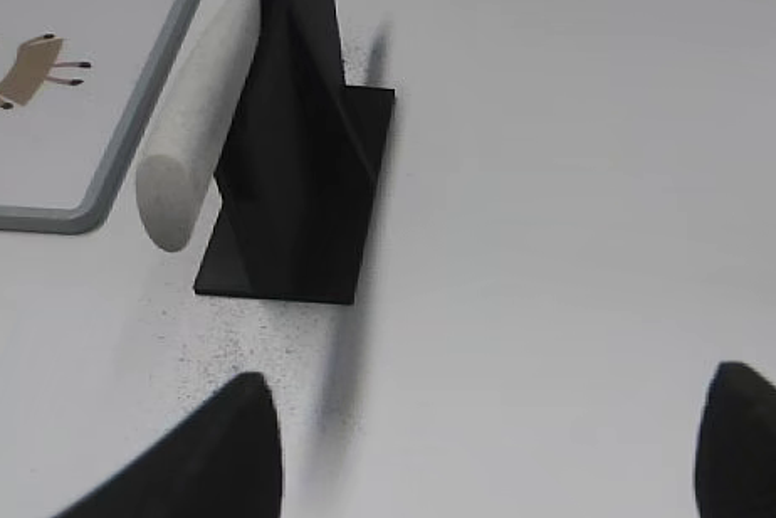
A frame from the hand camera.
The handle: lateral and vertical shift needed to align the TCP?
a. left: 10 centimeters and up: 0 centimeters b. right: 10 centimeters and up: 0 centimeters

a

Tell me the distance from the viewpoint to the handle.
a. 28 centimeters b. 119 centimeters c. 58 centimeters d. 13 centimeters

a

